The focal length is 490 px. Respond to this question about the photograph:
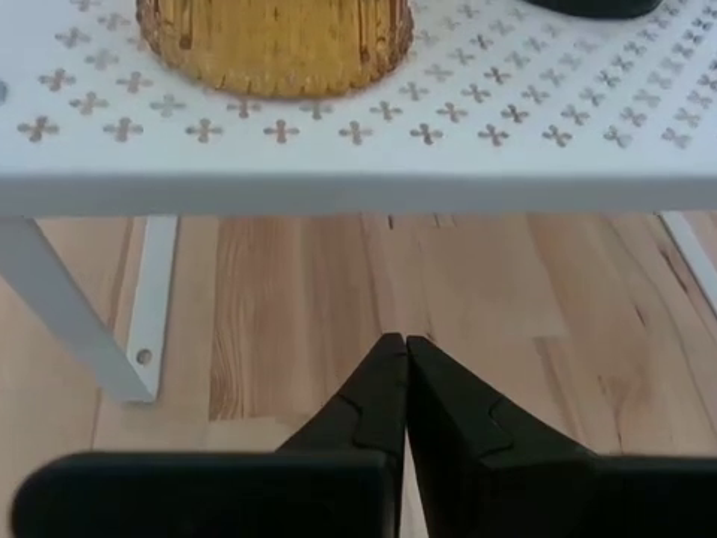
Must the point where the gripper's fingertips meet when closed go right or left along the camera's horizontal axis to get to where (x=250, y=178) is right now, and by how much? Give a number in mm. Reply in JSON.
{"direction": "left", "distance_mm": 32}

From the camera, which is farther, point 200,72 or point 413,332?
point 413,332

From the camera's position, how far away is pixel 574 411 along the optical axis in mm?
219

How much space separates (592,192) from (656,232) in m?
0.215

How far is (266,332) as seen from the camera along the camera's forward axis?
22.2cm

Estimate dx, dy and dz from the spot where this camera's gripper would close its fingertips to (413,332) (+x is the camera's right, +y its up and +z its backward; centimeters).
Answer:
(1.5, -1.1, -12.2)

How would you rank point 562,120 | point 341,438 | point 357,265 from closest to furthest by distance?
point 341,438, point 562,120, point 357,265

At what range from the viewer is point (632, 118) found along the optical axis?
0.121m

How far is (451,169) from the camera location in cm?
10.3

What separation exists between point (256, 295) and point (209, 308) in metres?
0.022

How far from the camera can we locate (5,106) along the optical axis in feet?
0.321

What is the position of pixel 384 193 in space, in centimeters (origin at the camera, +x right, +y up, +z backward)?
(0.6, 1.6, -10.4)

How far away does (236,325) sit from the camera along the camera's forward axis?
22.3 centimetres

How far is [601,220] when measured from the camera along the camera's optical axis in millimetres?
287

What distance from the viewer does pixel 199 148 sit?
0.098 m

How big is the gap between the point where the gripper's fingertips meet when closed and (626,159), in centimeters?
6.8

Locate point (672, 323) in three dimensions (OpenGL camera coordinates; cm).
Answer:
(16.5, -2.9, -25.2)

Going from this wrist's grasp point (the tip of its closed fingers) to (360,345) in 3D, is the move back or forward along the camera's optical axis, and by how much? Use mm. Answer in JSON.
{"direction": "forward", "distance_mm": 115}

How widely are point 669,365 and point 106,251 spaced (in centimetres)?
28.2

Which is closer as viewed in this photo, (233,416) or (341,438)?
(341,438)

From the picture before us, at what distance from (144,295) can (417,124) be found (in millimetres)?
167

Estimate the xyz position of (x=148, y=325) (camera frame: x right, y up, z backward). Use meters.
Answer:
(-0.094, -0.025, -0.217)

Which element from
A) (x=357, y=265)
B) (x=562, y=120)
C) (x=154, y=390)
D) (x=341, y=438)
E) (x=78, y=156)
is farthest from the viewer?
(x=357, y=265)

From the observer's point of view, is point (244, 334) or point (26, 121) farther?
point (244, 334)

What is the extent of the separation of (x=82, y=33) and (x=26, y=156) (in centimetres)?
4.1

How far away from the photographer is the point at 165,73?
109mm

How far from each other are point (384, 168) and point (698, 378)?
8.80 inches
